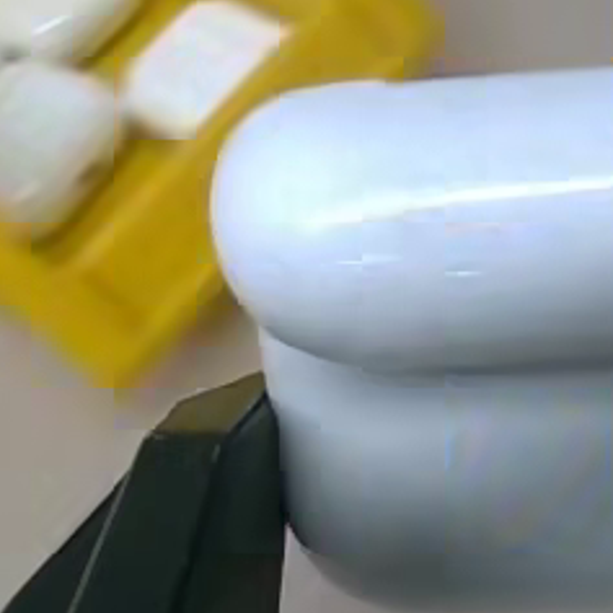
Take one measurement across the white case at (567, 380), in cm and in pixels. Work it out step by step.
True span ~ 4.5 cm
Edge pixels: (547, 74), (583, 606)
Apparent span = sqrt((583 - 547)**2 + (606 - 74)**2) = 533 px
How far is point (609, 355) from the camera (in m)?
0.08
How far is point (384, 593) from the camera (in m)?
0.09
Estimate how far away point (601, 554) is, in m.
0.09
